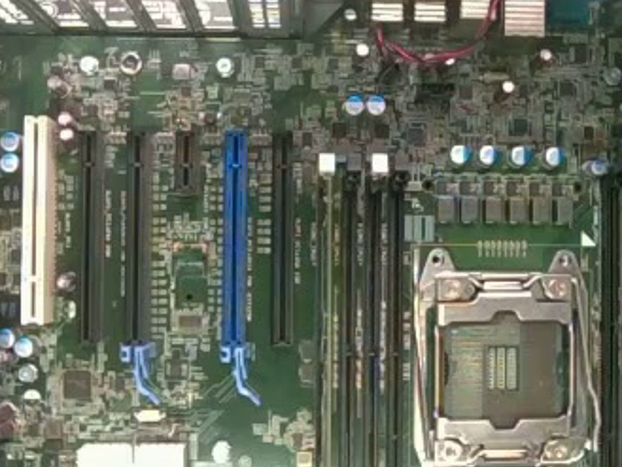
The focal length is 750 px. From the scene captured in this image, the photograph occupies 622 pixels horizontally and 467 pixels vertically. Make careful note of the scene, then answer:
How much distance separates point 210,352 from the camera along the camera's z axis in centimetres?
31.9

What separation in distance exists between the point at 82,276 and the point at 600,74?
24.2 centimetres

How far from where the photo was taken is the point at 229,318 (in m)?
0.314

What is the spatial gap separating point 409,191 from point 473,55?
67 millimetres

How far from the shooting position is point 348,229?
32.1 cm

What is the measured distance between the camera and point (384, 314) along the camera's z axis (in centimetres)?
32.0

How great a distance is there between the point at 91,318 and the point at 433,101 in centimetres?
17.3

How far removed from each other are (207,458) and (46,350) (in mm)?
83

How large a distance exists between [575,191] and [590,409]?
95 millimetres

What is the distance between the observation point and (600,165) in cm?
32.1

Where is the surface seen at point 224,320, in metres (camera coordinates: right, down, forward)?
(-0.037, 0.037, 0.314)

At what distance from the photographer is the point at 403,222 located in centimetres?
32.2

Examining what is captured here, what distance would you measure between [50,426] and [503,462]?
0.636 ft

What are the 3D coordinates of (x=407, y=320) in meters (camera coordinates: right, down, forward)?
(0.042, 0.038, 0.321)

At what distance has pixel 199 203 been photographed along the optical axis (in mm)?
322

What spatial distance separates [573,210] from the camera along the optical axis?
1.068 feet

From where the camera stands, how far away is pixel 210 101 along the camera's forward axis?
1.062 ft

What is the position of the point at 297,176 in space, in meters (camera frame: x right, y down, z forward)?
(-0.006, -0.024, 0.323)
